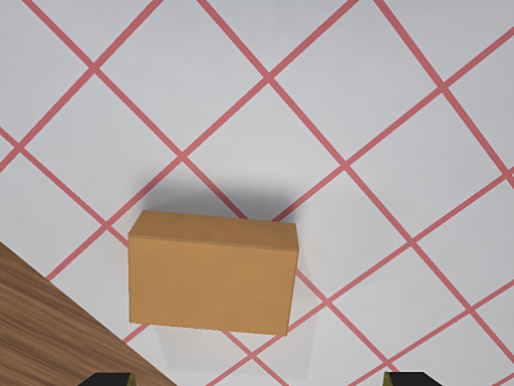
(1) Is the gripper currently to the right of the block, so that it must move left? (Y/N)
Solution: Y
(2) Tell me how to nudge the arm so it's aiming right at point x=7, y=129. Answer in inches. Answer in a sentence.
Solution: To aim the arm at point x=7, y=129, jog it 4.5 in to the left and 0.7 in up.
(3) distance left right from fingers to point x=214, y=318, in inches? Answer in a sentence.
Solution: The left/right gap between the gripper fingers and point x=214, y=318 measures 0.8 in to the left.
(4) Sighting down the gripper, is point x=116, y=227 within 1 in of that line? (Y/N)
Solution: N
(5) How far forward must the end effector still travel before its fingertips draw even with the block, in inches? Answer in a sentence.
Solution: Measured along the approach axis, the fingertips are short of the block by 4.0 in.
(6) What's the approach-axis offset to point x=7, y=129 from the fingertips, in inches? Answer in a sentence.
Solution: Along where the gripper points, the separation between its tips and point x=7, y=129 is 5.2 in.
